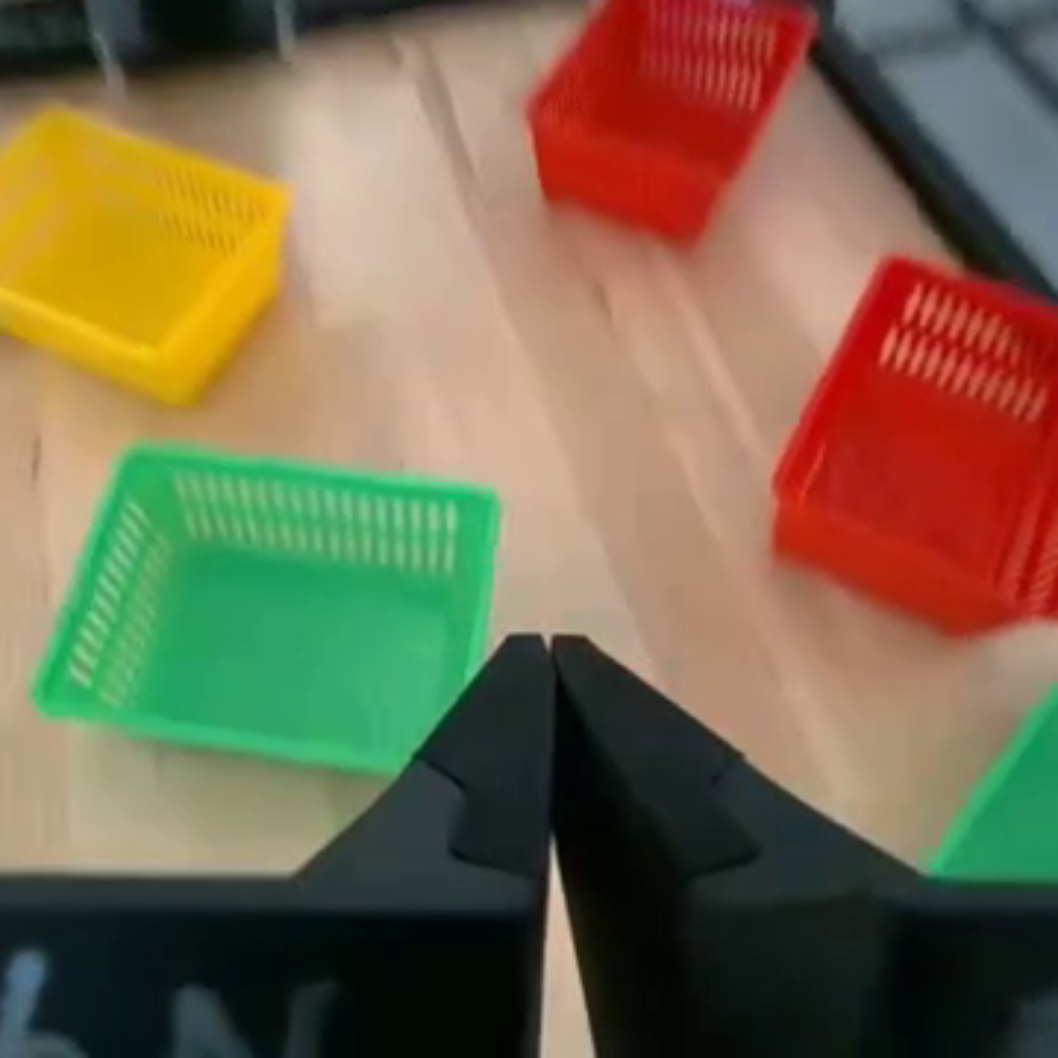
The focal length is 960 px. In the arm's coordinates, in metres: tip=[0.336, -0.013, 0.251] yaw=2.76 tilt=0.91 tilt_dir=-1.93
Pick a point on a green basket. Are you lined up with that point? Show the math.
Green basket: at (280, 598)
Going straight down, the gripper lands at: (499, 977)
Error right in the image ≈ -0.089 m
Error up in the image ≈ 0.146 m
Image right, in the arm's axes = (cos(yaw), sin(yaw)) = (cos(2.76), sin(2.76)) = (-0.928, 0.372)
Image up, in the arm's axes = (-sin(yaw), cos(yaw)) = (-0.372, -0.928)
Move = error right * image right + error up * image up = -0.089 * (-0.928, 0.372) + 0.146 * (-0.372, -0.928) = (0.028, -0.169) m
Target = tip + move = (0.336, -0.013) + (0.028, -0.169) = (0.364, -0.182) m
Length of the move = sqrt(0.028^2 + (-0.169)^2) = 0.171 m
Lined up (within 0.02 m)? 0.171 >= 0.02, so no
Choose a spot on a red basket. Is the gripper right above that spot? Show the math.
Red basket: at (953, 454)
Going straight down, the gripper lands at: (499, 977)
Error right in the image ≈ 0.214 m
Error up in the image ≈ 0.217 m
Image right, in the arm's axes = (cos(yaw), sin(yaw)) = (cos(2.76), sin(2.76)) = (-0.928, 0.372)
Image up, in the arm's axes = (-sin(yaw), cos(yaw)) = (-0.372, -0.928)
Move = error right * image right + error up * image up = 0.214 * (-0.928, 0.372) + 0.217 * (-0.372, -0.928) = (-0.279, -0.122) m
Target = tip + move = (0.336, -0.013) + (-0.279, -0.122) = (0.057, -0.135) m
Length of the move = sqrt((-0.279)^2 + (-0.122)^2) = 0.305 m
Lined up (within 0.02 m)? 0.305 >= 0.02, so no
